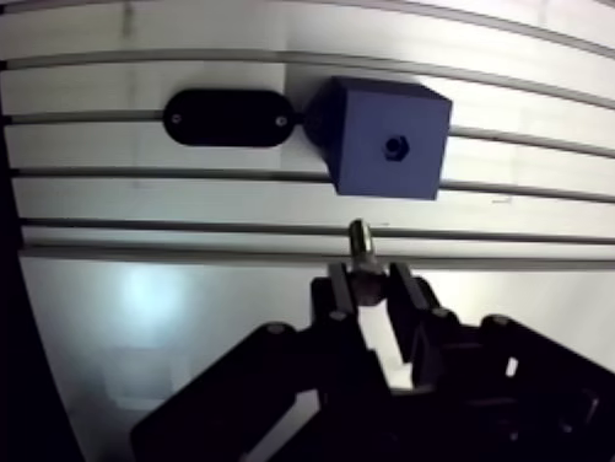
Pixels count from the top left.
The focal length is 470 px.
distance from camera to the slotted aluminium table @ [577, 209]? Use millimetres. A rough figure will do. -> ~432 mm.
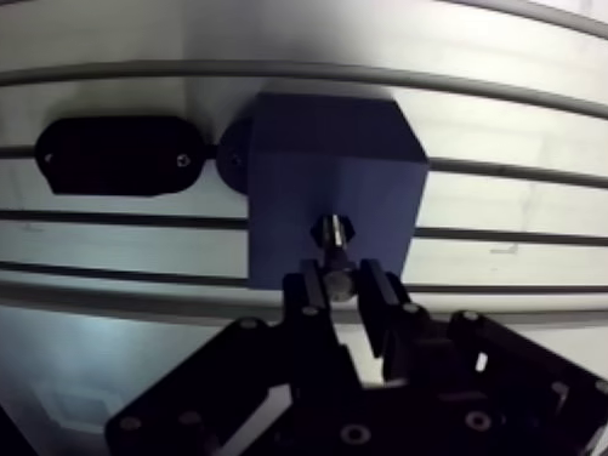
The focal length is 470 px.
distance from camera to the blue block @ [316, 146]? Use millimetres. A rough figure will do. -> ~191 mm.
